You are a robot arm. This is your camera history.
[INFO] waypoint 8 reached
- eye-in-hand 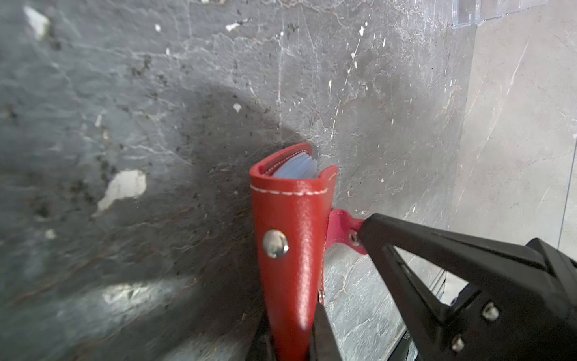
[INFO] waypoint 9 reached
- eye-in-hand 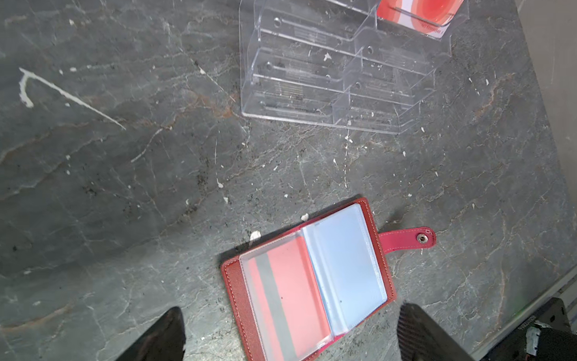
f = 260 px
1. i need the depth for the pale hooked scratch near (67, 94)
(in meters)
Maybe 0.189 meters.
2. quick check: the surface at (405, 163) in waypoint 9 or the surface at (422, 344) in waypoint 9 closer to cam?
It's the surface at (422, 344) in waypoint 9.
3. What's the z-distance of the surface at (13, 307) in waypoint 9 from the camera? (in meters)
It's 0.164 meters away.
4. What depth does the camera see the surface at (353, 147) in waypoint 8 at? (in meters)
Close to 0.176 meters.
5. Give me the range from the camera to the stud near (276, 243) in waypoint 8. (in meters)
It's roughly 0.067 meters from the lens.
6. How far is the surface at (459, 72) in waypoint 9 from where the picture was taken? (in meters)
The camera is 0.396 meters from the surface at (459, 72) in waypoint 9.
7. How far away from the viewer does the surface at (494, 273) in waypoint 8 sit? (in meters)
It's roughly 0.106 meters from the lens.
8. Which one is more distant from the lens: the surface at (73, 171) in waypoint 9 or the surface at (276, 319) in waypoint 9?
The surface at (276, 319) in waypoint 9 sits farther back.
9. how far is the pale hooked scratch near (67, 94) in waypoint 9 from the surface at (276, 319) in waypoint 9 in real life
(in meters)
It's about 0.220 meters.
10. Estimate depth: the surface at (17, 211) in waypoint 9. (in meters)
I'd estimate 0.170 meters.
